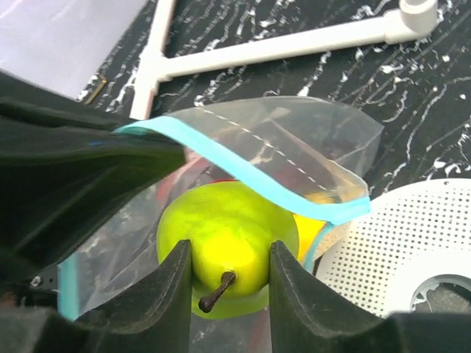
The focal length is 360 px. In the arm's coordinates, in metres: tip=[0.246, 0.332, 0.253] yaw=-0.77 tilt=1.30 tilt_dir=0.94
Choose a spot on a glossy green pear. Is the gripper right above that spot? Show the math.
Glossy green pear: at (225, 229)
Spot straight below the gripper: (232, 248)
Error right in the picture ≈ 0.003 m
Error up in the picture ≈ 0.004 m
Picture right, in the arm's axes = (cos(yaw), sin(yaw)) = (cos(-0.77), sin(-0.77)) = (0.718, -0.696)
Picture up, in the arm's axes = (-sin(yaw), cos(yaw)) = (0.696, 0.718)
Move = error right * picture right + error up * picture up = 0.003 * (0.718, -0.696) + 0.004 * (0.696, 0.718) = (0.005, 0.001) m
New position = tip + move = (0.246, 0.332) + (0.005, 0.001) = (0.251, 0.333) m
Distance to move = sqrt(0.005^2 + 0.001^2) = 0.005 m
Lined up (within 0.02 m)? 0.005 < 0.02, so yes
